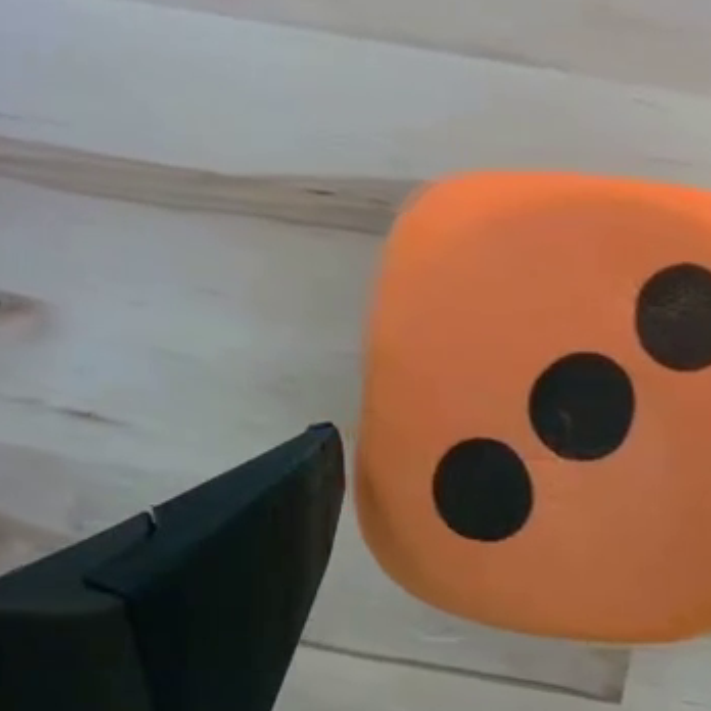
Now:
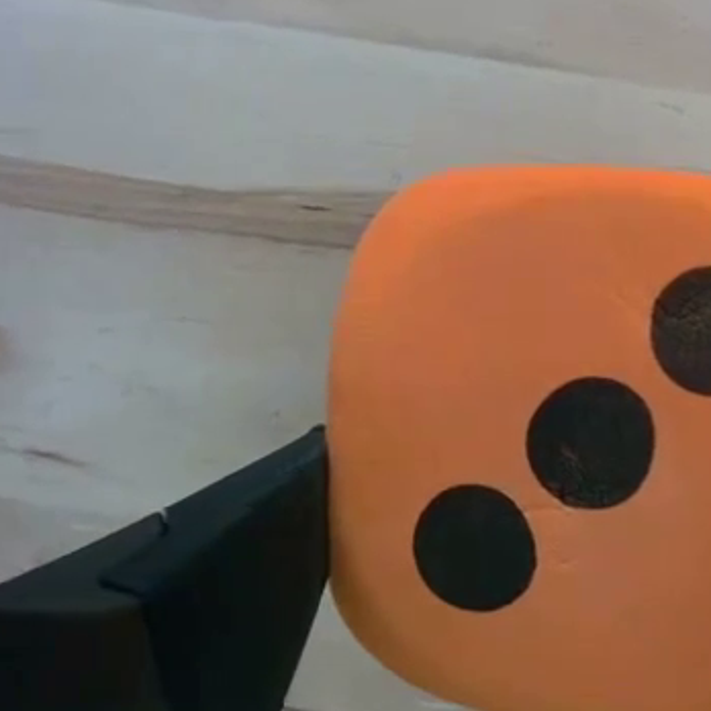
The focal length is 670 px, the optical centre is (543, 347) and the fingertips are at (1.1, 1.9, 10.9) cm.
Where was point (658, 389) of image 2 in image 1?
[639, 363]
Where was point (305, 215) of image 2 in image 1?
[314, 199]
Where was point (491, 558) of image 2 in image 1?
[497, 499]
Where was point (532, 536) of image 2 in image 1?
[531, 481]
